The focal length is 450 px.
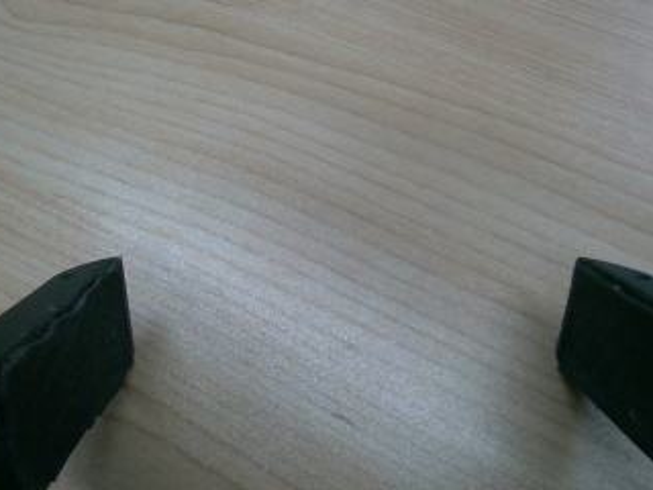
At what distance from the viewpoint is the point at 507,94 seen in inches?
5.17

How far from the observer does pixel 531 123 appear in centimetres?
12.7

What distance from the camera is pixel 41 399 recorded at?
58mm

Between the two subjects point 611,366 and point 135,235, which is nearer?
point 611,366

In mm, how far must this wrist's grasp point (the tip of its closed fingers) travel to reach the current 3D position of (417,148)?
40

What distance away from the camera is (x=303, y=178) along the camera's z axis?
0.12 meters

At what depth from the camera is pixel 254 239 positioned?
0.355ft

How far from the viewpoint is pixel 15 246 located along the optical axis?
0.345ft

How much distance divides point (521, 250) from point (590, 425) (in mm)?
40

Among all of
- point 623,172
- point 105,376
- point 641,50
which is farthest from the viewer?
point 641,50

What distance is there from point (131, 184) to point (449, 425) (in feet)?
0.31

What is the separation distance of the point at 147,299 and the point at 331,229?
4.7 centimetres

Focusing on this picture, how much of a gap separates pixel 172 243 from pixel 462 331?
7.1 centimetres

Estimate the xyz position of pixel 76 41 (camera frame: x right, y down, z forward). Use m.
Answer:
(-0.080, -0.065, 0.136)

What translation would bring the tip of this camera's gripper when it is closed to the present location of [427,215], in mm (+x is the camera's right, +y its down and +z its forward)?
(22, -14, 0)

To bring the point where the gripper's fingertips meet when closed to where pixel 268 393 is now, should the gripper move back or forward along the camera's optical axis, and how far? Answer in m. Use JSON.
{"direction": "back", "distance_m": 0.019}

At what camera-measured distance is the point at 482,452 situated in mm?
90

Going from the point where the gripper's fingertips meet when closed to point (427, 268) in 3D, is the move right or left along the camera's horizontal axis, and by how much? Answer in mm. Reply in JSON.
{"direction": "right", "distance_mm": 21}

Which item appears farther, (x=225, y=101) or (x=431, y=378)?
(x=225, y=101)

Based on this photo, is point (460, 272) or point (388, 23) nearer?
point (460, 272)

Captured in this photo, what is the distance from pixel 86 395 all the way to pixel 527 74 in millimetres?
141

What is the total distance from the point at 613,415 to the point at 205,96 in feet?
0.40

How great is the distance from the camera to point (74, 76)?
5.10 inches

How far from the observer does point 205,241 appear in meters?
0.11

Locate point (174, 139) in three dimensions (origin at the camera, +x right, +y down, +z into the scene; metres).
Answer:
(-0.042, -0.029, 0.121)

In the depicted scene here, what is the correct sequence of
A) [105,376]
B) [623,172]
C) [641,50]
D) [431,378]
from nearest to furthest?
[105,376] → [431,378] → [623,172] → [641,50]

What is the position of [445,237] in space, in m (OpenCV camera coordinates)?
(0.029, -0.002, 0.110)
